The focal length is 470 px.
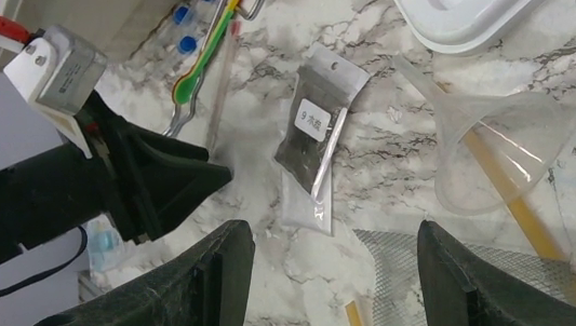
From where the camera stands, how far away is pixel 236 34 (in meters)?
0.41

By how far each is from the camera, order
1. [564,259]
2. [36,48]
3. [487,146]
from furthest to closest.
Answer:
[36,48]
[487,146]
[564,259]

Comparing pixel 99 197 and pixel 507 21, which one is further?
pixel 99 197

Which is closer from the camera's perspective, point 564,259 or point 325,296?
point 564,259

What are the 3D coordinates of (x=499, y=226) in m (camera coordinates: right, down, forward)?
(0.106, 0.032, 0.223)

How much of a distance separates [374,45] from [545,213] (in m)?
0.14

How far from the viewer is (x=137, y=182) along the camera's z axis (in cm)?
33.7

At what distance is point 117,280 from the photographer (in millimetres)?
683

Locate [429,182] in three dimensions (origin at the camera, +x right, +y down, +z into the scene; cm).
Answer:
(8.0, 1.1, 25.6)

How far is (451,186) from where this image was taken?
244mm

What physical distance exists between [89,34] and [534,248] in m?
0.45

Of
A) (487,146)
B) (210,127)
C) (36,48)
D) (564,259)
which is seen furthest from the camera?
(210,127)

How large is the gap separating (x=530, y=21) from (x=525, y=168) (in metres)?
0.07

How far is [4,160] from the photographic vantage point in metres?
0.74

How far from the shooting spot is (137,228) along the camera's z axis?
0.36 m

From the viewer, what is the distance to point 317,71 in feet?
1.04

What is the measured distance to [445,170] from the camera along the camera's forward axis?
0.25m

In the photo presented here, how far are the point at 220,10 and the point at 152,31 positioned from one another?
14.5cm

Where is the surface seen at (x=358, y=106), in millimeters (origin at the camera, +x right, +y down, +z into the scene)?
(45, -36, 297)

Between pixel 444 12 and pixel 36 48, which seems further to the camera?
pixel 36 48

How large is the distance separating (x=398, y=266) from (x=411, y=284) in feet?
0.04

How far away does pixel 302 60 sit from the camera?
33.8 cm

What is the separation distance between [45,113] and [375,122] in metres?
0.20
